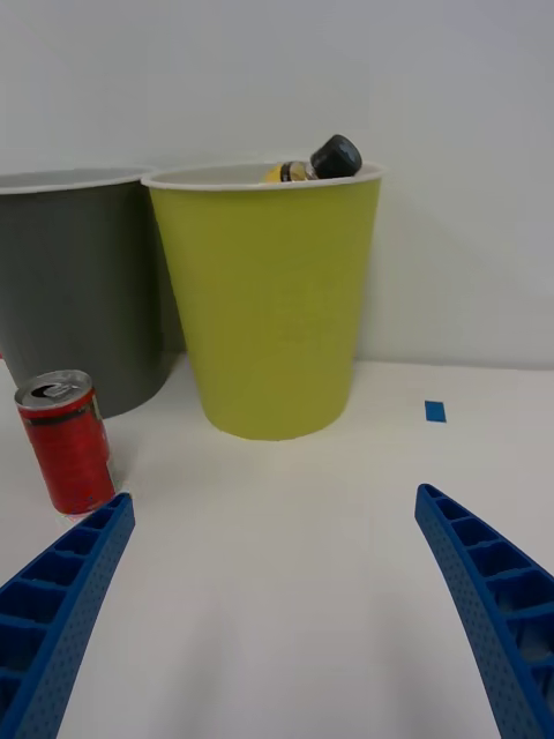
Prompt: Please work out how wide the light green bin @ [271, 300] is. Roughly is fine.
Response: Roughly 17 cm.

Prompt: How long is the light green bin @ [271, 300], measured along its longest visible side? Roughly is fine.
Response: Roughly 28 cm.

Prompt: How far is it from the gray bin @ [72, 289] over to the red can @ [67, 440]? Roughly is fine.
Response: Roughly 14 cm.

